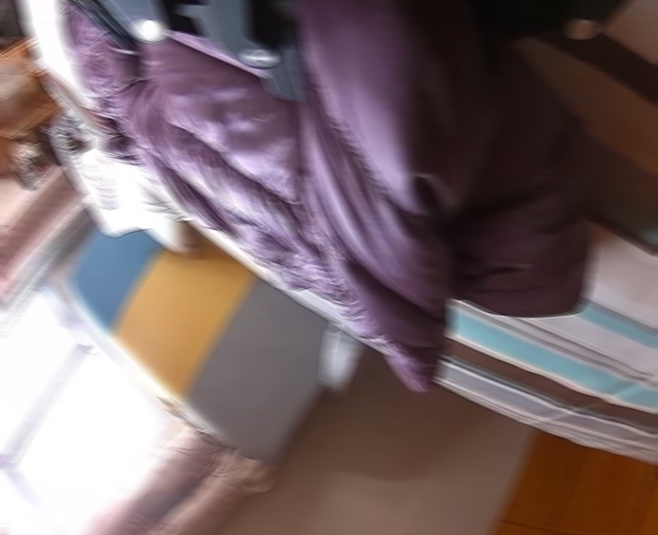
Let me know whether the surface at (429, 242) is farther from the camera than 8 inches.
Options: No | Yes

No

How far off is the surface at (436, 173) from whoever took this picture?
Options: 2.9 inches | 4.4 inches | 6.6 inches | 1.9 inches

2.9 inches

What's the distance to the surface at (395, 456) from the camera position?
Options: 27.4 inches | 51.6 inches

51.6 inches

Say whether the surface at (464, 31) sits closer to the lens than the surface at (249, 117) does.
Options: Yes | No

Yes

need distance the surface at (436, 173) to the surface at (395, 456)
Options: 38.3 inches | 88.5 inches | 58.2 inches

58.2 inches

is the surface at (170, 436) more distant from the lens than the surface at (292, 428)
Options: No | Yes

Yes

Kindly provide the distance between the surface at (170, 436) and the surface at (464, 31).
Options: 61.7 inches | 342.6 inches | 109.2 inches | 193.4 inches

61.7 inches

